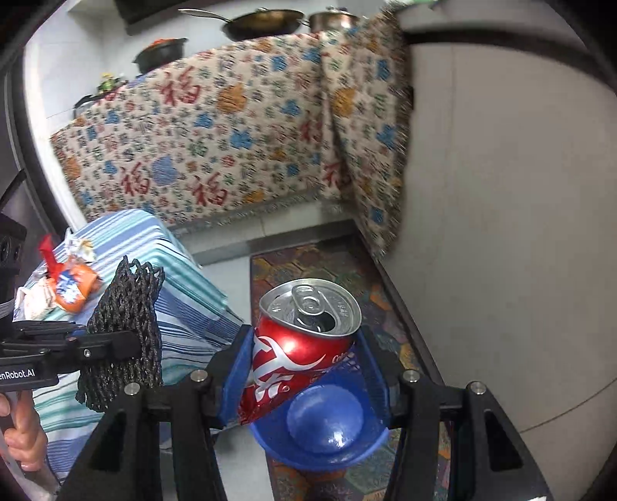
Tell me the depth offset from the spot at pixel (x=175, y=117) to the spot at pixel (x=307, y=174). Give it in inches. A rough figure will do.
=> Approx. 10 inches.
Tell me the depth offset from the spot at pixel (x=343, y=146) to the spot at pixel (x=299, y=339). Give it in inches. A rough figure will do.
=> Approx. -19 inches.
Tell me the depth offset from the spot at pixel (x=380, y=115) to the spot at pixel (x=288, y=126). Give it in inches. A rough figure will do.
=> Approx. 8 inches.
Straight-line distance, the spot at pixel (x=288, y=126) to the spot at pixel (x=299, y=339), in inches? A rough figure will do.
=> Approx. 27 inches.
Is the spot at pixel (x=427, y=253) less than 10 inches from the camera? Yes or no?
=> No.
